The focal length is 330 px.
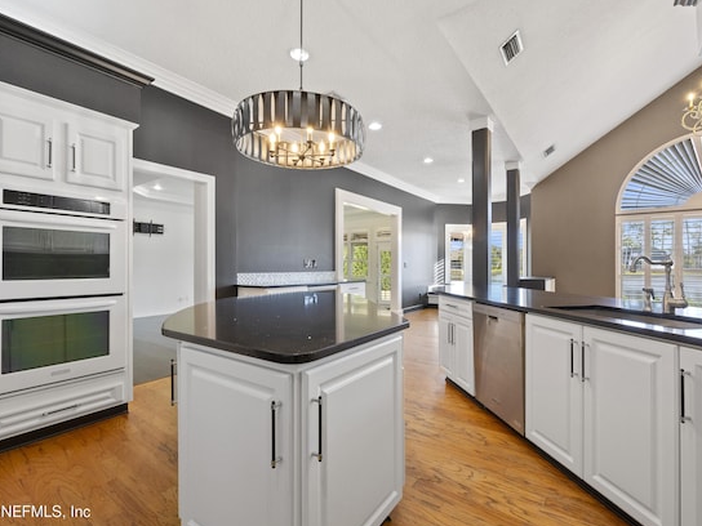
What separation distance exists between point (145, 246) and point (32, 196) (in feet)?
18.8

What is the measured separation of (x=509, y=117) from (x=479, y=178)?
74 cm

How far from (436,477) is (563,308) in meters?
1.19

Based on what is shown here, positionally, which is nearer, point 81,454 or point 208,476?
point 208,476

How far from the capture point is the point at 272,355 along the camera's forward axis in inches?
37.6

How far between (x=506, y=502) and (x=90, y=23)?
13.2 ft

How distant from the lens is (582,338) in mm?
1604

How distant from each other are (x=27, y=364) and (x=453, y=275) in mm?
8499

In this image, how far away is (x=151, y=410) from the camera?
264 centimetres

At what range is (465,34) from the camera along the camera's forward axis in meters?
2.29

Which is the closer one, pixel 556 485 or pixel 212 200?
pixel 556 485

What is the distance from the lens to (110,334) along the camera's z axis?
8.24ft

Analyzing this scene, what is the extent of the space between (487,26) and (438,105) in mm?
1462

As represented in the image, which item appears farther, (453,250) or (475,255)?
(453,250)

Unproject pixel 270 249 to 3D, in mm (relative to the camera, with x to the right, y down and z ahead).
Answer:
(-1047, -179, 4347)

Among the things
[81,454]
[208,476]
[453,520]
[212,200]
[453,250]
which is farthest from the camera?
[453,250]

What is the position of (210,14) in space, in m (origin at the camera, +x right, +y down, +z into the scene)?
(-0.98, -1.75, 2.34)

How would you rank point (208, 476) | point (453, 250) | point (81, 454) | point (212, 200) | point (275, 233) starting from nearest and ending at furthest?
point (208, 476) → point (81, 454) → point (212, 200) → point (275, 233) → point (453, 250)

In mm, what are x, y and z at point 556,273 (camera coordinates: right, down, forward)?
(3640, 192, 5644)

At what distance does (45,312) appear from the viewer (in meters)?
2.24

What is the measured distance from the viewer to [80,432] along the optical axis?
7.67ft

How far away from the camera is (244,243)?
13.0ft

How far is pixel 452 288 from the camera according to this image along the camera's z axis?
11.2ft
